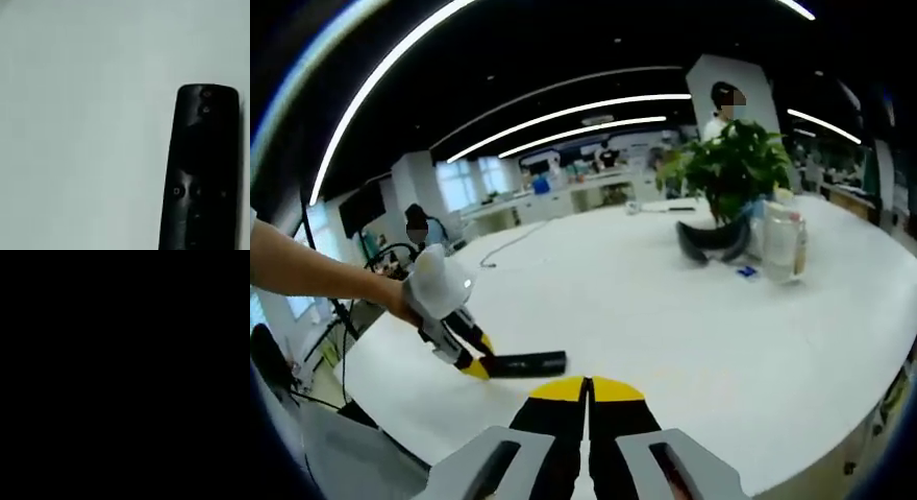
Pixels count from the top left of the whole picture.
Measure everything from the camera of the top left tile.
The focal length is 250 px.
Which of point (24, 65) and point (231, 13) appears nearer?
point (231, 13)

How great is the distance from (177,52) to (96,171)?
0.347 feet

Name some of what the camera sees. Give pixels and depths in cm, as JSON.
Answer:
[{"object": "white table", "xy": [41, 111], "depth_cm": 20.1}, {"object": "long black remote control", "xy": [200, 213], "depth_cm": 10.6}]

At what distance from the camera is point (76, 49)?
224mm

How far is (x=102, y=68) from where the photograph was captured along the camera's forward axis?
0.658 ft

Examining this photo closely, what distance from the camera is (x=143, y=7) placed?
229mm

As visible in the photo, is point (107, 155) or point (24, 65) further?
point (24, 65)

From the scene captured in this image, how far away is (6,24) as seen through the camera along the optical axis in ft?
1.030

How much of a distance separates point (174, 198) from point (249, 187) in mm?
47

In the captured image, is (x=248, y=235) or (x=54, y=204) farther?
(x=54, y=204)

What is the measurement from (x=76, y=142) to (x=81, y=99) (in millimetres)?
36

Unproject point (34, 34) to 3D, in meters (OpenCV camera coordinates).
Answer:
(-0.110, -0.108, 0.268)

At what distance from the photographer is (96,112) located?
7.11 inches

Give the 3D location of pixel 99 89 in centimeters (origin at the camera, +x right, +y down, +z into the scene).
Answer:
(-2.0, -2.7, 19.0)

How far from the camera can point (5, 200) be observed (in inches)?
6.84

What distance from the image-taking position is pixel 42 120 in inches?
7.67

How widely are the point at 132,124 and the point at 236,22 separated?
12.6 centimetres

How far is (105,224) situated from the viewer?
5.54 inches
